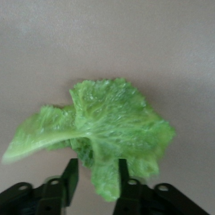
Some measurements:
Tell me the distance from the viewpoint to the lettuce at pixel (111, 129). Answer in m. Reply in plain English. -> The z-distance from the camera to the lettuce at pixel (111, 129) is 0.162 meters.
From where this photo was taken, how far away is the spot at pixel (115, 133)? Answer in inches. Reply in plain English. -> The distance between the lens and the spot at pixel (115, 133) is 6.4 inches.
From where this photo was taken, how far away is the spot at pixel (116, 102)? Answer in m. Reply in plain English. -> In this image, the depth of the spot at pixel (116, 102) is roughly 0.164 meters.
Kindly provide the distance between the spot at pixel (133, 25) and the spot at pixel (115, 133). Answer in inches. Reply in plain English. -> Measured in 3D, the distance from the spot at pixel (133, 25) to the spot at pixel (115, 133) is 4.0 inches.
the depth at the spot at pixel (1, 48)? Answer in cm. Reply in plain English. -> The spot at pixel (1, 48) is at a depth of 17.0 centimeters.
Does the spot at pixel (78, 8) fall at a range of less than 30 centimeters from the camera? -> yes
